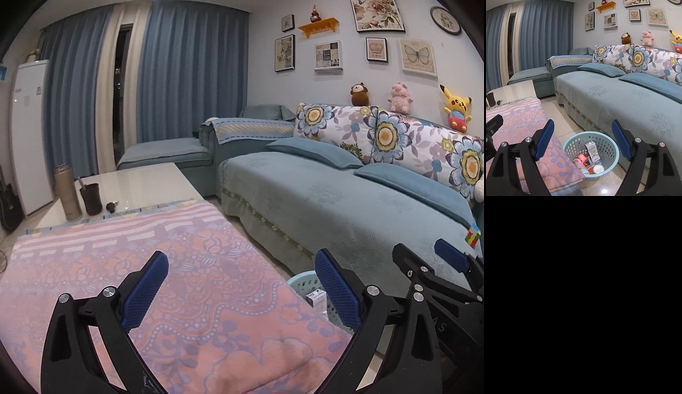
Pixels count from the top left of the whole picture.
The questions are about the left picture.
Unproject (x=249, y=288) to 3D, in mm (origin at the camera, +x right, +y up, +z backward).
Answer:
(12, -143, -281)

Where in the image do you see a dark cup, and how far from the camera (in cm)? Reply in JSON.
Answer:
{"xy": [90, 199], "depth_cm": 46.0}

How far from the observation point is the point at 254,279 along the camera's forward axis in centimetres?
29.9

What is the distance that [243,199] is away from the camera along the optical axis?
1058 mm

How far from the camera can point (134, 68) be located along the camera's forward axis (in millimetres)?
1539

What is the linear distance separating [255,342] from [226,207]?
3.556 ft

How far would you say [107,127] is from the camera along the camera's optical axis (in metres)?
1.670

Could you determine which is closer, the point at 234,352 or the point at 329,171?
the point at 234,352

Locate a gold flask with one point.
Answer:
(67, 192)

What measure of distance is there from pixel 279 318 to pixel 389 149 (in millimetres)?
1017

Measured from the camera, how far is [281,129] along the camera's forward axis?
138.1 cm

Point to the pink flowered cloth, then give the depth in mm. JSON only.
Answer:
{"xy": [196, 283], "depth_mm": 286}

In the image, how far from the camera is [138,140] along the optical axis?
6.396ft

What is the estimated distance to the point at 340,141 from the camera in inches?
39.61

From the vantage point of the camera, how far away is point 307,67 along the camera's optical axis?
4.554 feet

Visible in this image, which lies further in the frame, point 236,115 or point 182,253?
point 236,115

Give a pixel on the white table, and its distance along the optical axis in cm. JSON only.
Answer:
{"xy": [136, 181], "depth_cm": 79.4}

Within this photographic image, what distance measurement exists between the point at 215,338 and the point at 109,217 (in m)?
0.483

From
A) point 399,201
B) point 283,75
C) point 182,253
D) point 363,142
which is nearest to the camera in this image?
point 182,253

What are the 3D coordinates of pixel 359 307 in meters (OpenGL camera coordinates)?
(0.051, -0.046, -0.059)

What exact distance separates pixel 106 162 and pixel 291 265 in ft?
7.409

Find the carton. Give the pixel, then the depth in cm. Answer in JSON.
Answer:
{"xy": [316, 298], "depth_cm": 44.9}
